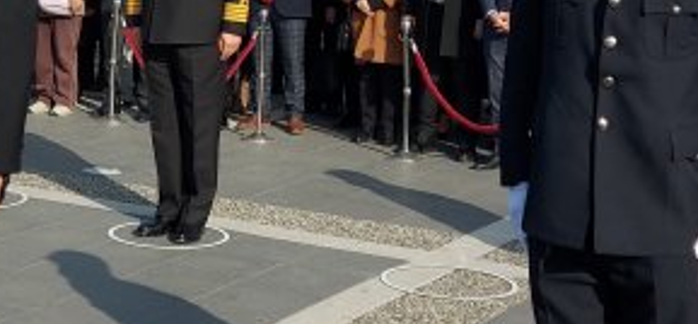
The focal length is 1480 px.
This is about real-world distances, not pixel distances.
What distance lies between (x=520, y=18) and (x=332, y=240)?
4.31 meters

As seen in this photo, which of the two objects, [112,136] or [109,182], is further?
[112,136]

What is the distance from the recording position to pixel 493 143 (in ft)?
35.7

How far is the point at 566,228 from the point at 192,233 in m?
4.39

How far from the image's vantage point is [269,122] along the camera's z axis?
12517mm

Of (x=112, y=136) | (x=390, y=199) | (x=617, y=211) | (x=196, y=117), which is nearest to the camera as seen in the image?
(x=617, y=211)

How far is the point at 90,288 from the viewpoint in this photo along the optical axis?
6.84m

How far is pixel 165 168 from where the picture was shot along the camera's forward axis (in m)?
7.96

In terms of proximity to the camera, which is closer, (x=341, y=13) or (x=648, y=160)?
(x=648, y=160)

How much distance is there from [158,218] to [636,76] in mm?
4752

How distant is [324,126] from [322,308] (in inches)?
227

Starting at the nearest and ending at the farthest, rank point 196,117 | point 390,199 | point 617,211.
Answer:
point 617,211 < point 196,117 < point 390,199

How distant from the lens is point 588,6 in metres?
3.67

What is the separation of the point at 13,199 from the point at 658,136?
19.0 ft

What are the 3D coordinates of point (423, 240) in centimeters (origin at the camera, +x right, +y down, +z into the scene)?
(41, 43, 820)

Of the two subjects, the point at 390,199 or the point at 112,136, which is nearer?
the point at 390,199

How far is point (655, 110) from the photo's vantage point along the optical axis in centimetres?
365

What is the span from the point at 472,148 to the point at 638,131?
7369mm

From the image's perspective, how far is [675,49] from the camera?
3638mm

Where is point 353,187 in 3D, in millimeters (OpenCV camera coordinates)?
(30, 167, 9776)

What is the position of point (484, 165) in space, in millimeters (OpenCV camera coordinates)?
(969, 25, 10706)

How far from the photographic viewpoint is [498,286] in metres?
7.22

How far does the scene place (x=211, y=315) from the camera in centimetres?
646
